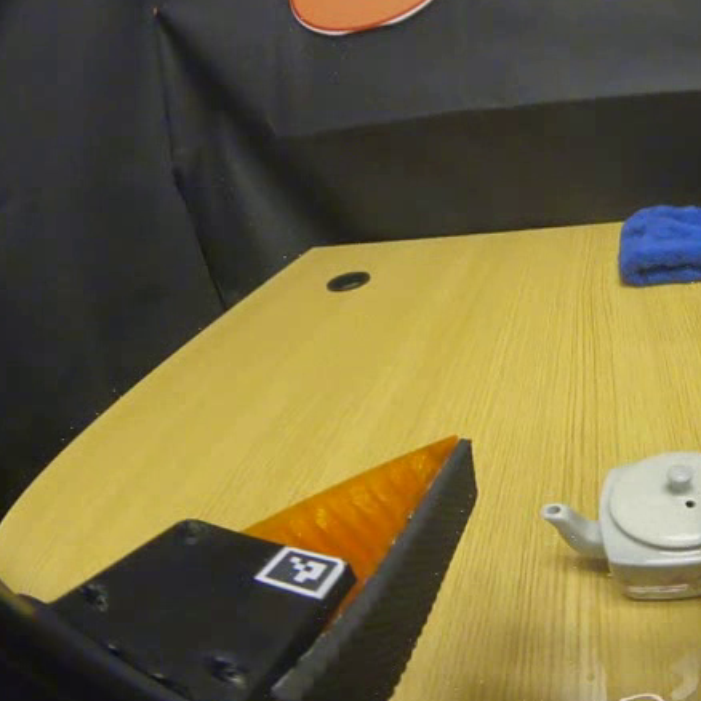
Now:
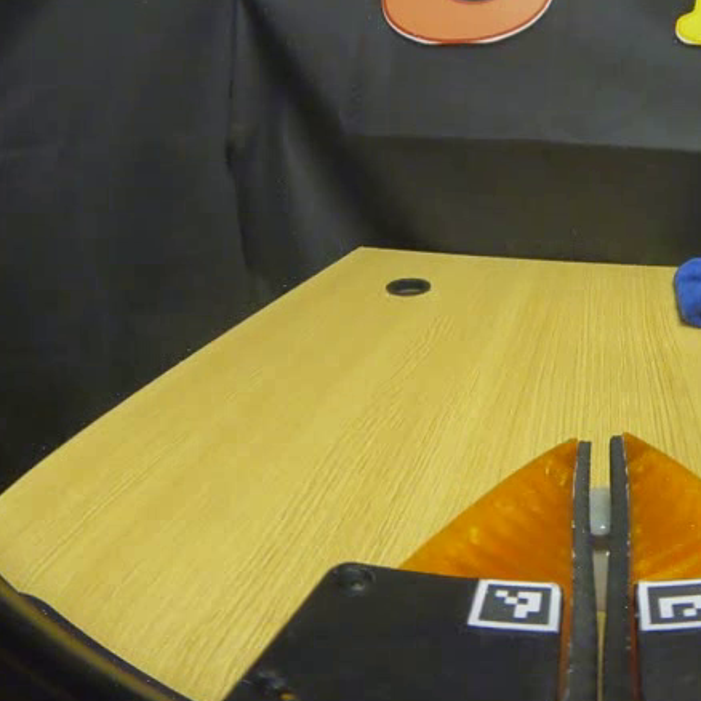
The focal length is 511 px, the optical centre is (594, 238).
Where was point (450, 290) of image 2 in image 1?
[388, 279]
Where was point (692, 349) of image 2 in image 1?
[627, 313]
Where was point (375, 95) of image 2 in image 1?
[298, 95]
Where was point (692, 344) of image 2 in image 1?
[628, 307]
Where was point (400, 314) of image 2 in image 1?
[336, 311]
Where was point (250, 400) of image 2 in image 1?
[187, 412]
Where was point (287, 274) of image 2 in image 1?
[255, 284]
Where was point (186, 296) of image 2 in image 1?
[163, 321]
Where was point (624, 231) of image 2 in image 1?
[568, 192]
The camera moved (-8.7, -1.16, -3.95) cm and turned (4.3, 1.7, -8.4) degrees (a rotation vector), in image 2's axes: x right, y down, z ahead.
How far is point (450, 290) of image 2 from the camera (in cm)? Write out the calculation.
Same point in image 1: (388, 279)
Lens distortion: too large to triangulate
Depth ~ 56.8 cm
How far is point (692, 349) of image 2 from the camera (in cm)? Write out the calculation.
Same point in image 1: (627, 313)
Lens distortion: too large to triangulate
Depth ~ 45.5 cm
